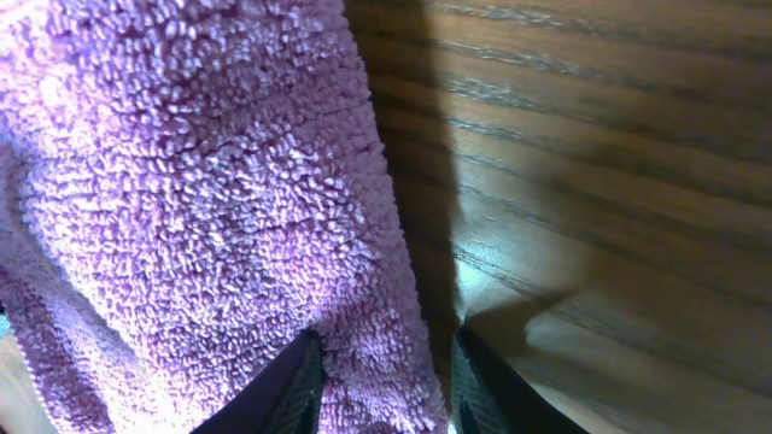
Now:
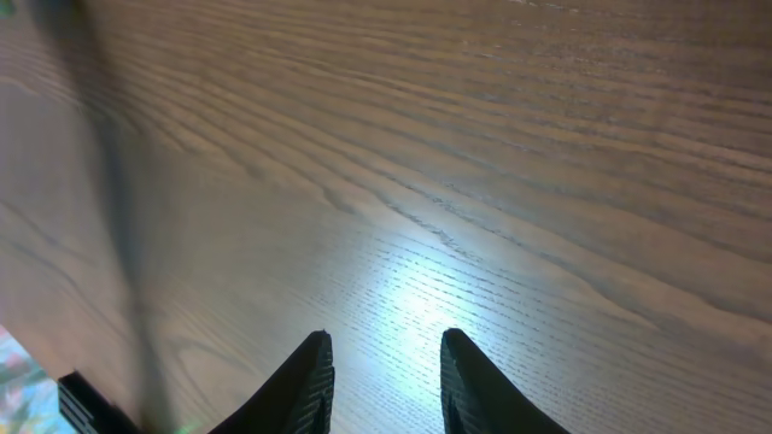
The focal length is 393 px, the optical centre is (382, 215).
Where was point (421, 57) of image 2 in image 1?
out of view
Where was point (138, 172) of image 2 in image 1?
out of view
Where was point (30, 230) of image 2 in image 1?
out of view
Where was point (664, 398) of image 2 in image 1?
out of view
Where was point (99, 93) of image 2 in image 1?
out of view
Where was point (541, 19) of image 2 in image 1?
out of view
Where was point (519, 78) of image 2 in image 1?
[570, 39]
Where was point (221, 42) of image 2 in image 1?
out of view
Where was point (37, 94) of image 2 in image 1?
out of view
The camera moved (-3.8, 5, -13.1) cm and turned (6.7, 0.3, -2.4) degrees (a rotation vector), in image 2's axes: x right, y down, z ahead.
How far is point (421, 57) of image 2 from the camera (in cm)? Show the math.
Match in image 1: out of view, so can't triangulate
Estimated depth ≈ 22.6 cm
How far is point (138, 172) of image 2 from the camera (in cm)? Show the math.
Match in image 1: out of view, so can't triangulate
Estimated depth ≈ 39.8 cm
